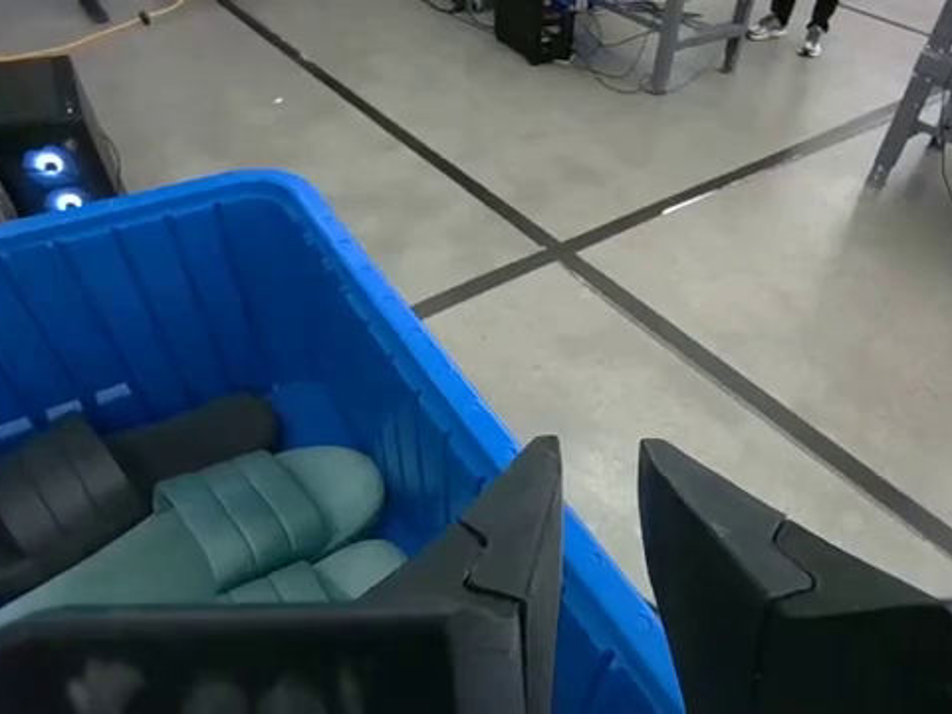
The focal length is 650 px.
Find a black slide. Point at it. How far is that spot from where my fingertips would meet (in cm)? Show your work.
Where the fingertips would meet: at (616, 464), depth ≈ 10.9 cm
Black slide: at (56, 496), depth ≈ 40.2 cm
Forward = object depth − fingertip depth = 40.2 − 10.9 = 29.3 cm
Right of the fingertips ≈ -32.2 cm
Down from the fingertips ≈ 7.1 cm
Distance = √(forward² + right² + down²) = √(29.3² + (-32.2)² + 7.1²) = 44.1 cm
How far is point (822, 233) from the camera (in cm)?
248.3
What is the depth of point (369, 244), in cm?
220.3
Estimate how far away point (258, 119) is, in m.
2.793
